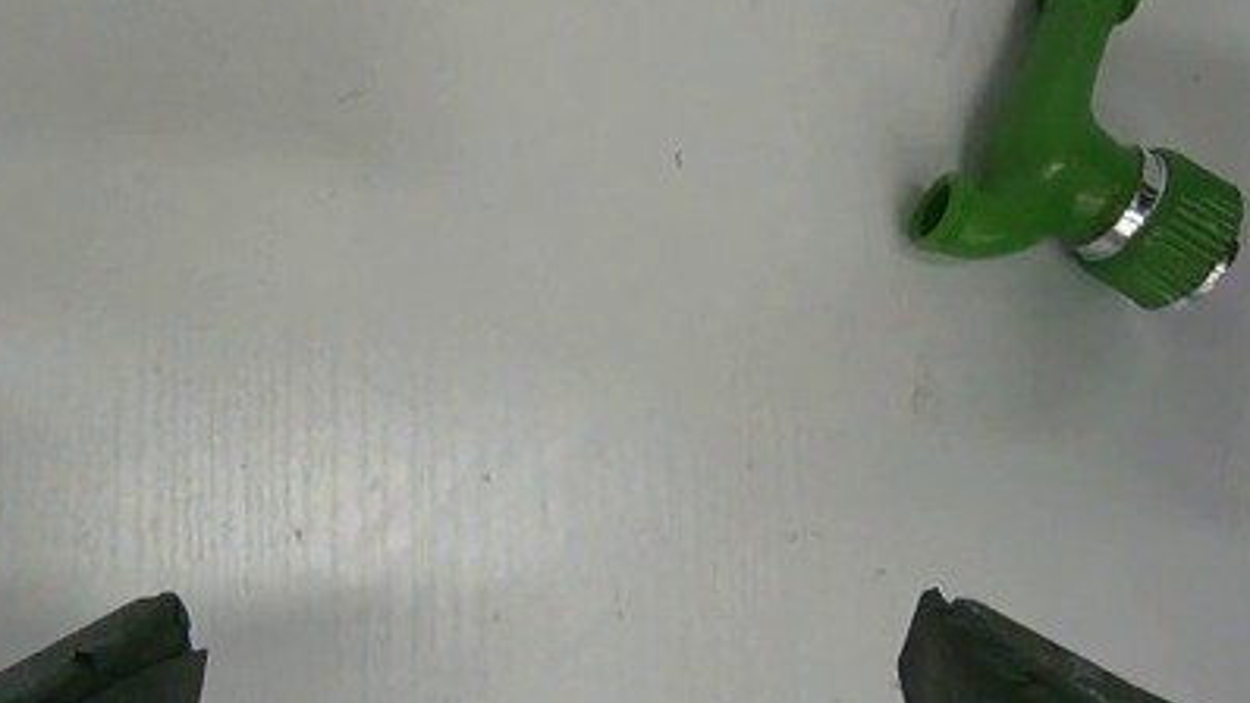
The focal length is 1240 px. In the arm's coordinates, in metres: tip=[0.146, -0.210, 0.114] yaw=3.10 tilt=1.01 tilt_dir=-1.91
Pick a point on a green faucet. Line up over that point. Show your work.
Green faucet: pixel (1147, 221)
Spot straight below the gripper: (337, 597)
Error right in the image: about 0.198 m
Error up in the image: about 0.091 m
Image right, in the arm's axes = (cos(yaw), sin(yaw)) = (cos(3.10), sin(3.10)) = (-0.999, 0.042)
Image up, in the arm's axes = (-sin(yaw), cos(yaw)) = (-0.042, -0.999)
Move = error right * image right + error up * image up = 0.198 * (-0.999, 0.042) + 0.091 * (-0.042, -0.999) = (-0.202, -0.083) m
Goal = tip + move = (0.146, -0.210) + (-0.202, -0.083) = (-0.056, -0.293) m
Length of the move = sqrt((-0.202)^2 + (-0.083)^2) = 0.218 m
Lined up before the move (within 0.02 m)? 0.218 >= 0.02, so no
